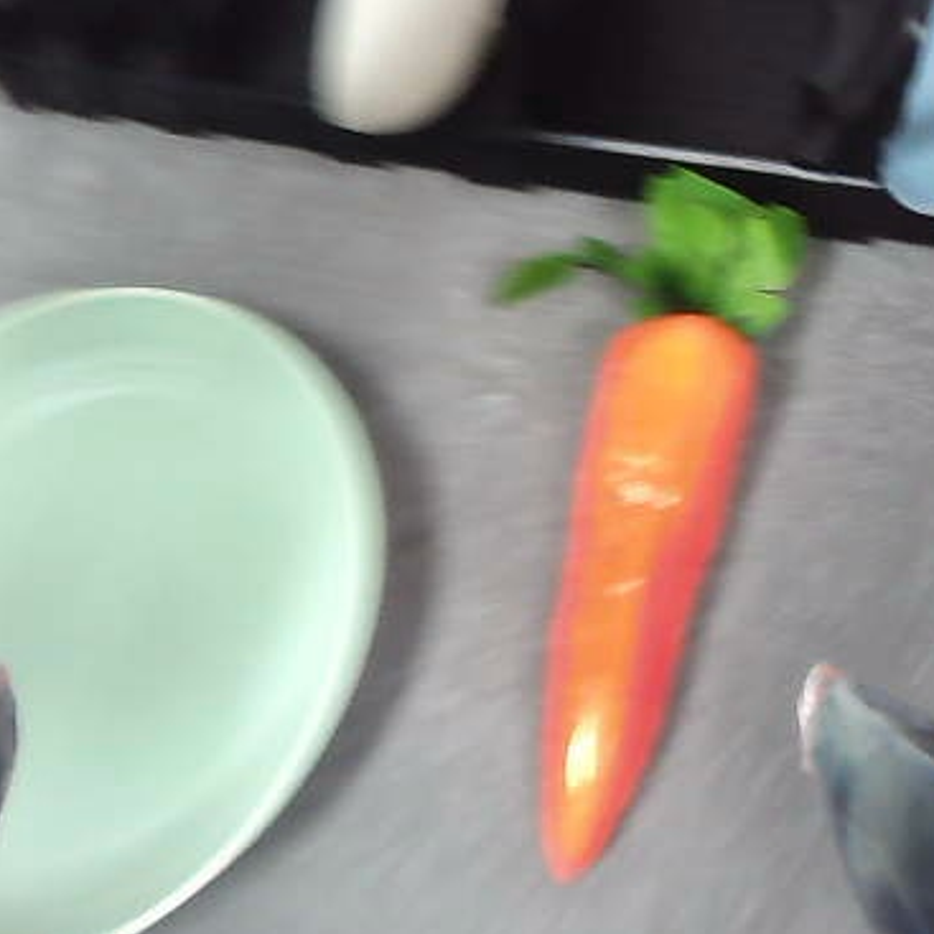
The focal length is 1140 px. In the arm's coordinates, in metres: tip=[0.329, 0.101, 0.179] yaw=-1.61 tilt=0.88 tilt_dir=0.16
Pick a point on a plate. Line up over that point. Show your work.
Plate: pixel (44, 612)
Where the gripper would land: (570, 900)
Offset right in the image ≈ -0.155 m
Offset up in the image ≈ 0.085 m
Image right, in the arm's axes = (cos(yaw), sin(yaw)) = (cos(-1.61), sin(-1.61)) = (-0.039, -0.999)
Image up, in the arm's axes = (-sin(yaw), cos(yaw)) = (0.999, -0.039)
Move = offset right × image right + offset up × image up = -0.155 × (-0.039, -0.999) + 0.085 × (0.999, -0.039) = (0.091, 0.152) m
New position = tip + move = (0.329, 0.101) + (0.091, 0.152) = (0.420, 0.253) m
Distance to move = √(0.091² + 0.152²) = 0.177 m
Lined up already (within 0.02 m)? 0.177 ≥ 0.02, so no
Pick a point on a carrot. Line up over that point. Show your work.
Carrot: pixel (645, 558)
Where the gripper would land: (570, 900)
Offset right in the image ≈ 0.025 m
Offset up in the image ≈ 0.073 m
Image right, in the arm's axes = (cos(yaw), sin(yaw)) = (cos(-1.61), sin(-1.61)) = (-0.039, -0.999)
Image up, in the arm's axes = (-sin(yaw), cos(yaw)) = (0.999, -0.039)
Move = offset right × image right + offset up × image up = 0.025 × (-0.039, -0.999) + 0.073 × (0.999, -0.039) = (0.072, -0.028) m
New position = tip + move = (0.329, 0.101) + (0.072, -0.028) = (0.401, 0.073) m
Distance to move = √(0.072² + (-0.028)²) = 0.077 m
Lined up already (within 0.02 m)? 0.077 ≥ 0.02, so no
